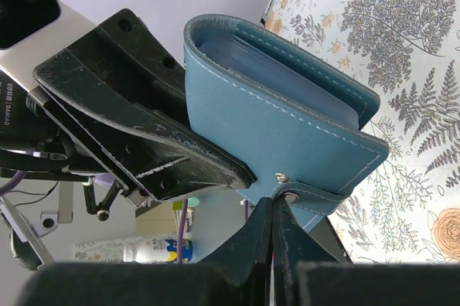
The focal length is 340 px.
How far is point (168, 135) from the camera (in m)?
0.17
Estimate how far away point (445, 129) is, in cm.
27.4
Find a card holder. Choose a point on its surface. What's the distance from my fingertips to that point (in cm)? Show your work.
Where the fingertips would meet: pixel (272, 203), depth ≈ 14.9 cm
Card holder: pixel (284, 111), depth ≈ 11.7 cm
Forward = object depth − fingertip depth = 11.7 − 14.9 = -3.2 cm
Right of the fingertips ≈ 0.4 cm
Down from the fingertips ≈ -3.6 cm
Straight-line distance = √(forward² + right² + down²) = √((-3.2)² + 0.4² + (-3.6)²) = 4.8 cm
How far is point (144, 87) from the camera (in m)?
0.19
